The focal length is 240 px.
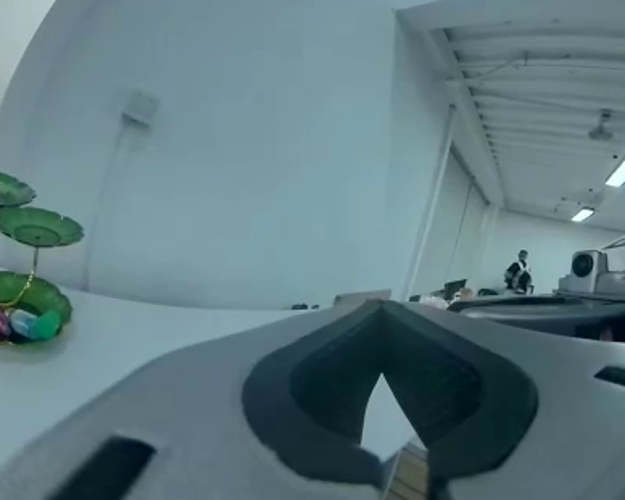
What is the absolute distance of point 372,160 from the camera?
124.9 centimetres

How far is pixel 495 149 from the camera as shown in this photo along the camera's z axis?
248.4cm

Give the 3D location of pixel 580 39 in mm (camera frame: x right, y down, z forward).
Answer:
(1622, -1215, 525)

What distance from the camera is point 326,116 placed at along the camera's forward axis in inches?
37.68

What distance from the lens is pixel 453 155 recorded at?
2389mm

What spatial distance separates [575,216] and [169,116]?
555.0cm

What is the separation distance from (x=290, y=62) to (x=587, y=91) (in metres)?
2.28

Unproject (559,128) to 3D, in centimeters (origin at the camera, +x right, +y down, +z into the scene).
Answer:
(248.7, -110.2, 143.8)

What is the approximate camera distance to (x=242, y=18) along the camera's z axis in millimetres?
594

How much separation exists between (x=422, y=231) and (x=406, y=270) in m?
0.35

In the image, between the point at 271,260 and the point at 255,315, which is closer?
the point at 255,315

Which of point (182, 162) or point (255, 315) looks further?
point (255, 315)

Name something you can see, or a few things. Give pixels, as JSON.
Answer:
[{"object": "stand", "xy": [12, 275]}]

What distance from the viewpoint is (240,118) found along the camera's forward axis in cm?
75.7

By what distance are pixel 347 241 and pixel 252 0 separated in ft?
3.81

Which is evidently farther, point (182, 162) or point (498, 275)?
point (498, 275)

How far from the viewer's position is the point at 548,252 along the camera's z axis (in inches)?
135.85

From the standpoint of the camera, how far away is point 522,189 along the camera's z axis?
329.4 cm
